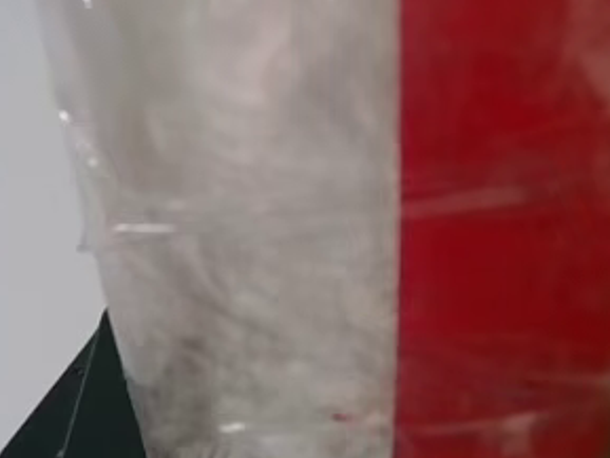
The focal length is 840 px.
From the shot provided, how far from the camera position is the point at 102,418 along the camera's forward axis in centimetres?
6.5

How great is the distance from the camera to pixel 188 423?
0.065 meters

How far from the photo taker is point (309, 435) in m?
0.061

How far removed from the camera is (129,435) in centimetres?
6.3

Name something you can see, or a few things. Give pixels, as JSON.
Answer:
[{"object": "bottle", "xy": [239, 169]}]
